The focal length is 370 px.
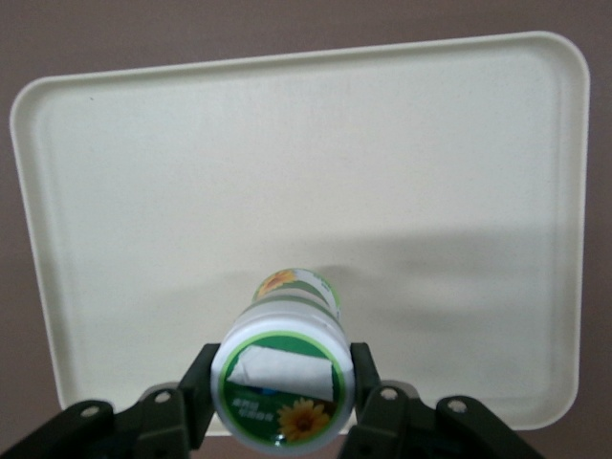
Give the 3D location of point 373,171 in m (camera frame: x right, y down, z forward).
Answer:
(0.043, -0.040, 0.253)

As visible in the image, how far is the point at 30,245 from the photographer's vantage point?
0.276 m

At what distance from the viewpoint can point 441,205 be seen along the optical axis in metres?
0.254

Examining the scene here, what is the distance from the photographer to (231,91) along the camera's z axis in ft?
0.823

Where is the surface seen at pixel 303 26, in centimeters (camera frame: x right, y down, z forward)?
(-0.5, -13.6, 24.3)

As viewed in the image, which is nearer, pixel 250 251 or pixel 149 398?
pixel 149 398

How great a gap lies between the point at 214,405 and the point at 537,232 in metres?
0.234

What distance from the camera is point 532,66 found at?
0.777 ft

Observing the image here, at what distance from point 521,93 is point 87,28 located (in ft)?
0.974

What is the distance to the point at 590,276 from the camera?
0.840 feet

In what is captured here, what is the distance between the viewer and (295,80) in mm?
248

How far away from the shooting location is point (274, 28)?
24.5cm

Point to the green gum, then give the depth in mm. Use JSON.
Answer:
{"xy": [283, 381], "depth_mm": 132}

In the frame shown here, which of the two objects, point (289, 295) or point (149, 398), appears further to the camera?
point (289, 295)

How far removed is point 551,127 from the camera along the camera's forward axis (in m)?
0.242

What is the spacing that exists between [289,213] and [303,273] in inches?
2.49

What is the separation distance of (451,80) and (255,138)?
0.447 ft

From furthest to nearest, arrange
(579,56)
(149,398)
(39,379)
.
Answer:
(39,379) → (579,56) → (149,398)
